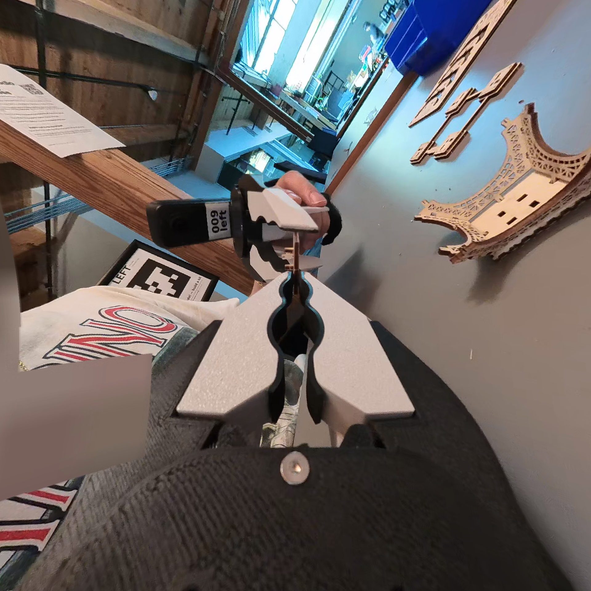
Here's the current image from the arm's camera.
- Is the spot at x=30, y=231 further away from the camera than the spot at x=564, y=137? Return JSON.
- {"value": true}
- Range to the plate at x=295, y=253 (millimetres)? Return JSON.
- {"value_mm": 147}
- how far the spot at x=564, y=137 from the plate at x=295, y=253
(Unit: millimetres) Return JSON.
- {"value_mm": 161}
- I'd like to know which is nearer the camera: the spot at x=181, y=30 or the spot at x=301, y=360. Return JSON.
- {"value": "spot at x=301, y=360"}
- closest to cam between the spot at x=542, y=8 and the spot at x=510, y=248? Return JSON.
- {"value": "spot at x=510, y=248"}
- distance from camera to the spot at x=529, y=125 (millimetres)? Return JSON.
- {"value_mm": 130}
